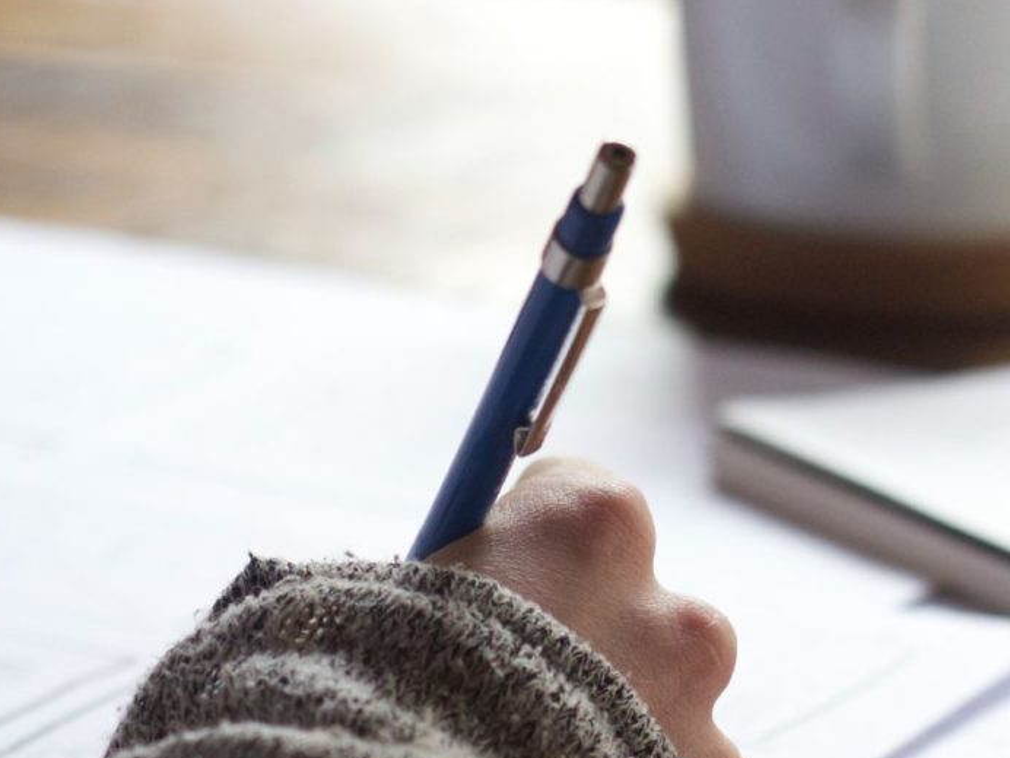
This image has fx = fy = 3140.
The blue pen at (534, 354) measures 12 millimeters across.
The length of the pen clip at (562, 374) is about 32 millimeters.
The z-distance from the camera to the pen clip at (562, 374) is 539 millimeters.
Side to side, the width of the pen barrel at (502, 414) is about 8 millimeters.
